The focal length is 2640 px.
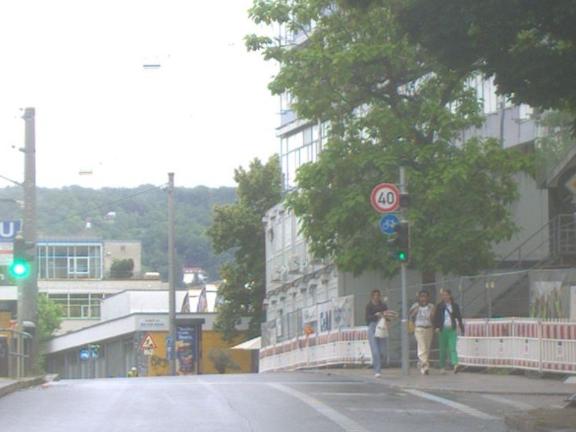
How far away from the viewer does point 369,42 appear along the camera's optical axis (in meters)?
67.8

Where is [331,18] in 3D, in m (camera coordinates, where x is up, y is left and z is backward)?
(5.14, -1.12, -69.92)

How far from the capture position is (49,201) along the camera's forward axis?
213 ft

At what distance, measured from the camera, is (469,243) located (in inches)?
2671

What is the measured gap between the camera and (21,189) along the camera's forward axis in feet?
214

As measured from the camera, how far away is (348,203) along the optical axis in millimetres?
69686

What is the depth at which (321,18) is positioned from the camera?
70225 millimetres

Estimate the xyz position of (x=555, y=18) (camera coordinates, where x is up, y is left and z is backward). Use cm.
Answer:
(223, -305, -3037)

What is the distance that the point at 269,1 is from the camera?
69988mm

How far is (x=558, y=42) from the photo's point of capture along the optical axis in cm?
2927

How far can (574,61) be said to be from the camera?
96.2 ft
